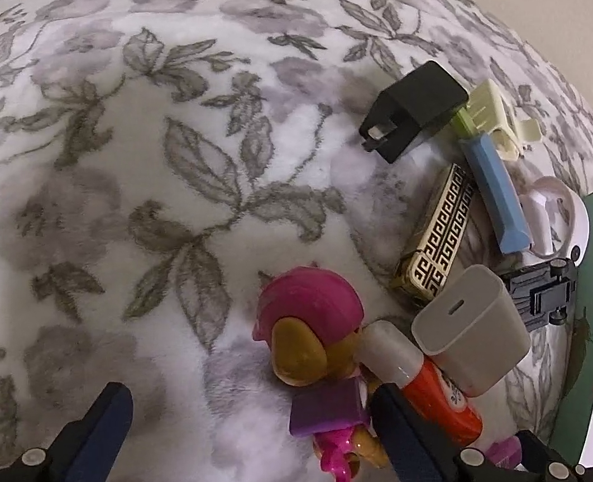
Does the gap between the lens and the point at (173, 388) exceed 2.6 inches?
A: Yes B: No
A: Yes
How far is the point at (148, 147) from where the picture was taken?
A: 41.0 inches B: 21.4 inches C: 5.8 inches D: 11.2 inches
C: 5.8 inches
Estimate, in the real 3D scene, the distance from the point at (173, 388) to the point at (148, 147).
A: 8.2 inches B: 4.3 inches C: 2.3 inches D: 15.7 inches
B: 4.3 inches
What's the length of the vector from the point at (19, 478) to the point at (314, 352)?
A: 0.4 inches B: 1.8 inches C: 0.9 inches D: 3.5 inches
D: 3.5 inches
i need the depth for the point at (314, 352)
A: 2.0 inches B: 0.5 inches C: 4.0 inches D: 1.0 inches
C: 4.0 inches
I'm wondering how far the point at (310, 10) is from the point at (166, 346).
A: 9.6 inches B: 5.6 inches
A: 9.6 inches
